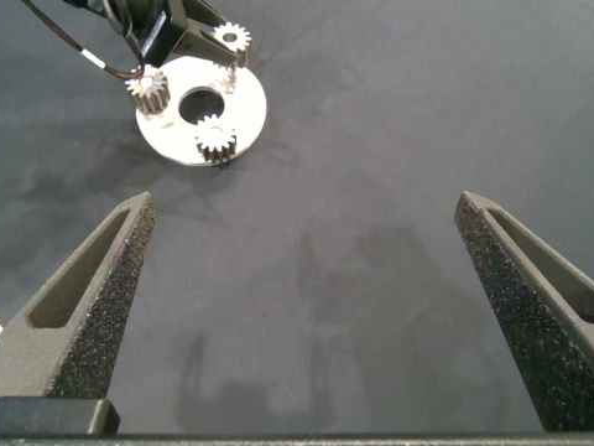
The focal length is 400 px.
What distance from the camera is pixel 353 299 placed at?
37.7 centimetres

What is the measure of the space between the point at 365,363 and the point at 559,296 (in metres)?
0.293

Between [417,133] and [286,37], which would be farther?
[286,37]

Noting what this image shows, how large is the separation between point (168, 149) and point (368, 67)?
246mm

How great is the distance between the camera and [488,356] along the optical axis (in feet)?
1.217

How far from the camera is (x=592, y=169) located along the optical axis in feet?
1.476

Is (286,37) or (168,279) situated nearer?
(168,279)

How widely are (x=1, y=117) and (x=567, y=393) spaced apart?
0.516 meters

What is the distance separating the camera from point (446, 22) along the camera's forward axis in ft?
1.656

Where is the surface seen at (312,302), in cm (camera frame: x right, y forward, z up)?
(1.3, 37.2, -7.3)

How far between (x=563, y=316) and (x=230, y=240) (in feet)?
1.063

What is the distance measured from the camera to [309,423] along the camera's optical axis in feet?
1.105

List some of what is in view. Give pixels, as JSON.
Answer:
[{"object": "carrier pins", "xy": [235, 76]}]

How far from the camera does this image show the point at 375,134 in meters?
0.439

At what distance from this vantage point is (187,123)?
0.413 metres

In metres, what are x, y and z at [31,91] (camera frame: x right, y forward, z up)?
(-0.295, 0.422, 0.146)

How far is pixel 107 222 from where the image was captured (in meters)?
0.104

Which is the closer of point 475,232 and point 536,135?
point 475,232
